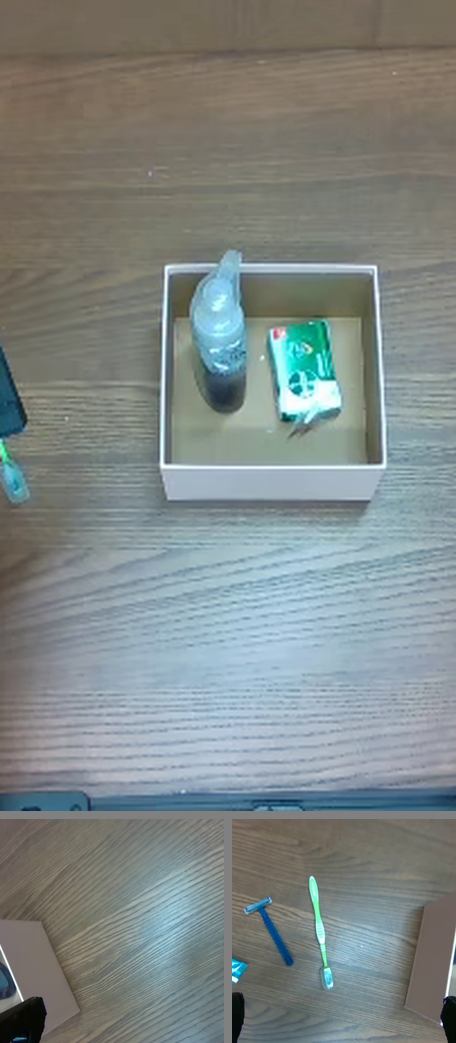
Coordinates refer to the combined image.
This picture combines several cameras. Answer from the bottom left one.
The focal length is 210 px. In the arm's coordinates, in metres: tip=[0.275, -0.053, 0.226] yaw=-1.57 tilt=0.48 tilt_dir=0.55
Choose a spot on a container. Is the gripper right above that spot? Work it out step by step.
Container: pixel (34, 969)
Where the gripper would land: (180, 952)
Error right in the image ≈ -0.222 m
Error up in the image ≈ -0.030 m
Image right, in the arm's axes = (cos(yaw), sin(yaw)) = (cos(-1.57), sin(-1.57)) = (0.001, -1.000)
Image up, in the arm's axes = (-sin(yaw), cos(yaw)) = (1.000, 0.001)
Move = error right × image right + error up × image up = -0.222 × (0.001, -1.000) + (-0.030) × (1.000, 0.001) = (-0.030, 0.222) m
Target = tip + move = (0.275, -0.053) + (-0.030, 0.222) = (0.245, 0.169) m
Length of the move = √((-0.030)² + 0.222²) = 0.224 m
Lined up (within 0.02 m)? 0.224 ≥ 0.02, so no
